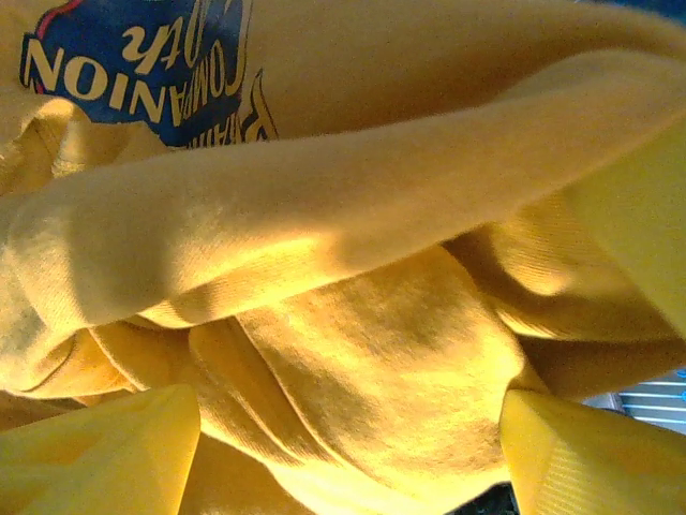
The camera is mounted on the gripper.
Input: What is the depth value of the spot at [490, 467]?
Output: ~9.7 cm.
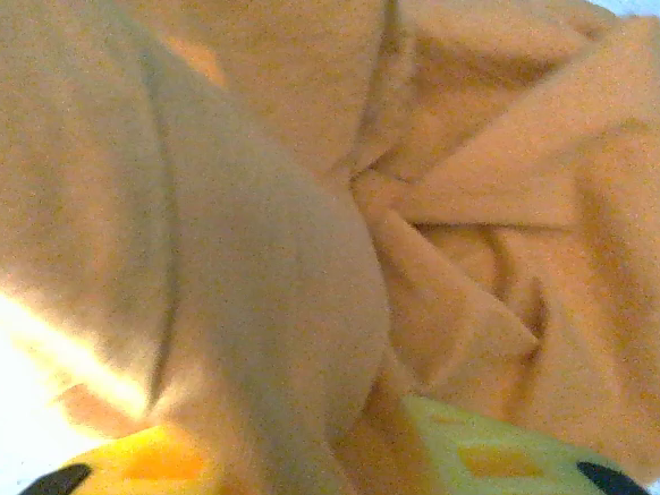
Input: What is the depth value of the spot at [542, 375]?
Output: ~16.7 cm.
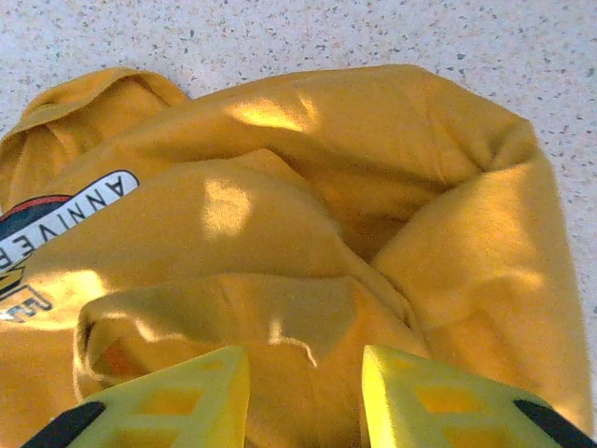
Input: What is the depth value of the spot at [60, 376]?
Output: ~20.7 cm.
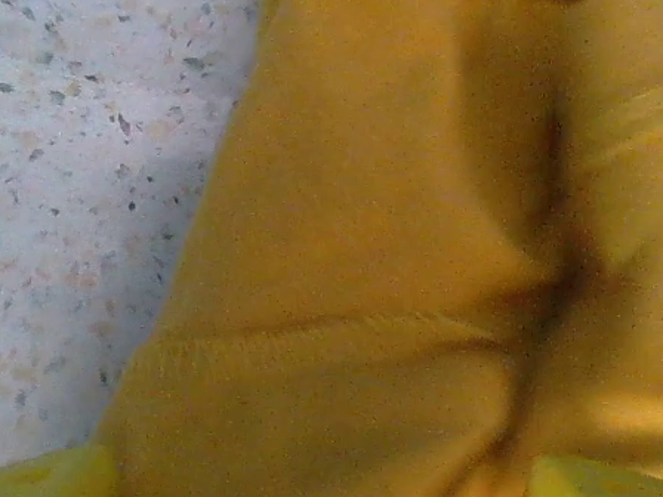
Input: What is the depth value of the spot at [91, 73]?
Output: ~11.8 cm.
